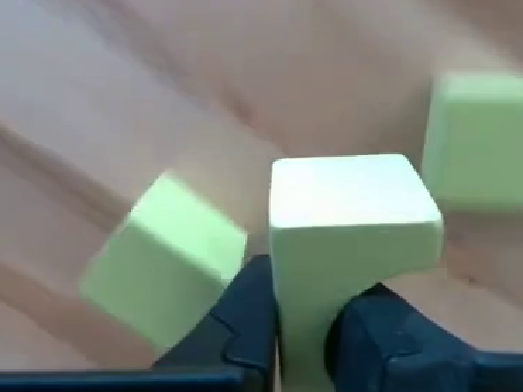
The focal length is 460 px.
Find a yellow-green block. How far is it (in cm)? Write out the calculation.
Pixel: (164, 270)
Endpoints: (124, 322), (211, 204)
Apparent span = √((211 - 124)² + (322 - 204)²) = 147 px
True span ≈ 4.0 cm
Distance = focal length × true span / apparent span = 460 × 4.0 / 147 = 12.5 cm
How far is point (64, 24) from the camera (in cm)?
11.9
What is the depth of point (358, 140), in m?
0.12
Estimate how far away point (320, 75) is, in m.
0.12
